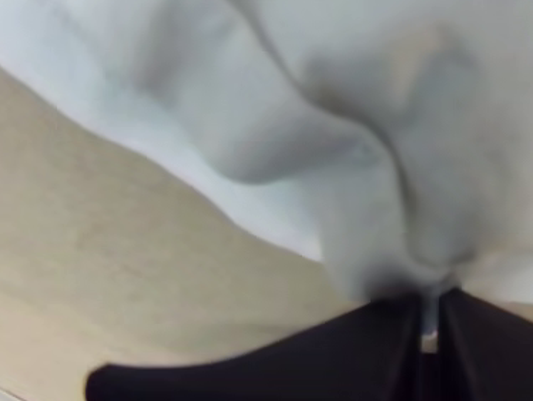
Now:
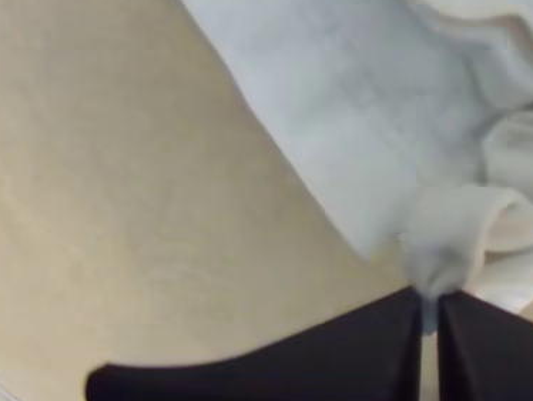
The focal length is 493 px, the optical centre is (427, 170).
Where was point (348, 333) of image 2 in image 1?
on the gripper
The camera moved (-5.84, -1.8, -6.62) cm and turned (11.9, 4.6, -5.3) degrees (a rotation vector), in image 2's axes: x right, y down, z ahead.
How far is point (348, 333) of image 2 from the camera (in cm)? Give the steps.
Match in image 1: it moves with the camera, so can't triangulate
Estimated depth: about 7.1 cm
